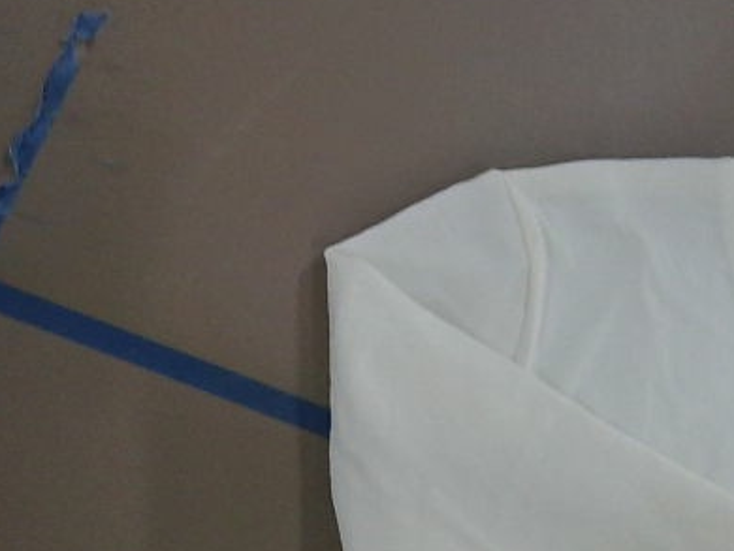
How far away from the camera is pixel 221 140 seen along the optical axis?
336 mm

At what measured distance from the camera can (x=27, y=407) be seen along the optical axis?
0.290m

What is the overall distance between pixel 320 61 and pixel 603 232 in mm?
136

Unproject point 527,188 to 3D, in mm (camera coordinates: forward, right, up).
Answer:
(363, 66, 36)

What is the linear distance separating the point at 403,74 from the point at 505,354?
123mm

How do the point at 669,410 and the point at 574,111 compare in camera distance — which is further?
the point at 574,111

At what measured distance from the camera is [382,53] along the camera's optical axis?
0.366 metres

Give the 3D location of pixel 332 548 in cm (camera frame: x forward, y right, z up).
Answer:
(30.2, -1.2, -9.4)

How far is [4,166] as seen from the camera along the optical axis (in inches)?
12.27

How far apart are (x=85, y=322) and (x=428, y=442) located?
5.07 inches

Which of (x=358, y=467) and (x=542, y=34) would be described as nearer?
(x=358, y=467)

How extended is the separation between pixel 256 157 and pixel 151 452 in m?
0.119

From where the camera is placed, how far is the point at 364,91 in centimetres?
35.8

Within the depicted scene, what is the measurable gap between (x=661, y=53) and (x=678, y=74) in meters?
0.012

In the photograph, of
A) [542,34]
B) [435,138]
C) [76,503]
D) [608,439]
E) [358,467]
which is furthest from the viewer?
[542,34]

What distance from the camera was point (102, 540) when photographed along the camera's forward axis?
0.933 feet

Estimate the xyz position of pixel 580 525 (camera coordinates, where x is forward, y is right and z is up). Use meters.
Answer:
(0.318, 0.077, -0.090)

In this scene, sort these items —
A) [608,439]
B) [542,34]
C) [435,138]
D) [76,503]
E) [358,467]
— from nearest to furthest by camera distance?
1. [76,503]
2. [358,467]
3. [608,439]
4. [435,138]
5. [542,34]

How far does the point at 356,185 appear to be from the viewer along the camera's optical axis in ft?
1.132

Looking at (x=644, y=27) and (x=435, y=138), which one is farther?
(x=644, y=27)

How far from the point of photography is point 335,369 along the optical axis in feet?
1.041

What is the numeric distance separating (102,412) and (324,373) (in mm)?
80

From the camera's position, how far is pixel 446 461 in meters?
0.315
